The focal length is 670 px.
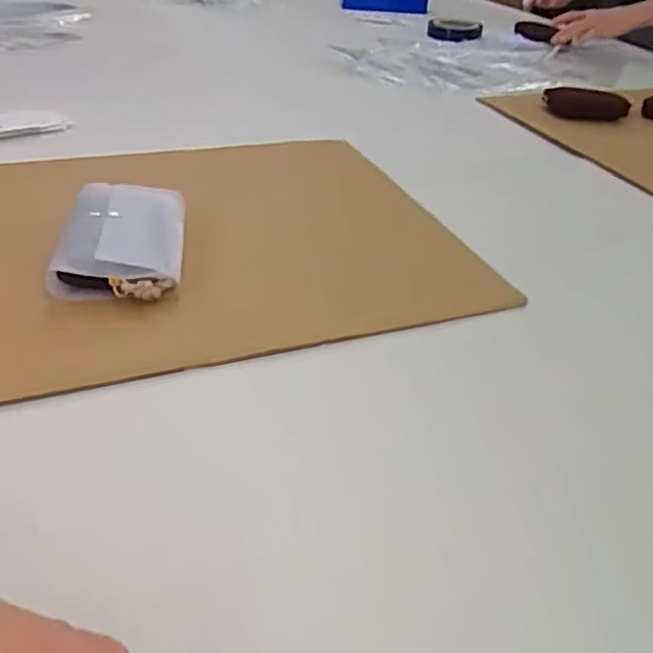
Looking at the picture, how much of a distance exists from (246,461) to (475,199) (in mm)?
492

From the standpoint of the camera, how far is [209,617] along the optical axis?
16.75 inches

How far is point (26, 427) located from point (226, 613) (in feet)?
0.568

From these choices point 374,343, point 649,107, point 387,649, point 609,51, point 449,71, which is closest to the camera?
point 387,649

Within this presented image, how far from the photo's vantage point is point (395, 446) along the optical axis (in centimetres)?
47.1

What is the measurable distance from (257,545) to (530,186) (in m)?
0.555

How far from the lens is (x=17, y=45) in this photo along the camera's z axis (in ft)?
3.298

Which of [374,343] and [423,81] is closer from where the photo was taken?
[374,343]

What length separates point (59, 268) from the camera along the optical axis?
18.71 inches

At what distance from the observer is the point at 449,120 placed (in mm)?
922

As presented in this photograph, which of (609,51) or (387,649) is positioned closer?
(387,649)

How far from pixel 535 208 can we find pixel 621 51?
2.204 feet

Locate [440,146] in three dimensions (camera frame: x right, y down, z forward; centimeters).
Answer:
(14.9, -23.6, 87.2)

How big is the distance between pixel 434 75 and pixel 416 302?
0.650 m

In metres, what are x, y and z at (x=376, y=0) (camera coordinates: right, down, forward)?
(0.111, -0.725, 1.483)

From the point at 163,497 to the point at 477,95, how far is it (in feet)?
2.596

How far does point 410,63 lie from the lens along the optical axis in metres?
1.071

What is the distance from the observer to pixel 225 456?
0.448 metres

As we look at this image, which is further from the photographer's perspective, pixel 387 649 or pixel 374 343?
pixel 374 343

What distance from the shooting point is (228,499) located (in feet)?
1.452

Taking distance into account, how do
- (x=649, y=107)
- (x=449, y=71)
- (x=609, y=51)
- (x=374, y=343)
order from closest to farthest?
(x=374, y=343)
(x=649, y=107)
(x=449, y=71)
(x=609, y=51)

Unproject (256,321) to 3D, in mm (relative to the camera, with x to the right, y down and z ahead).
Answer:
(-51, -3, 488)

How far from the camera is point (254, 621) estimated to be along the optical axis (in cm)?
43.2
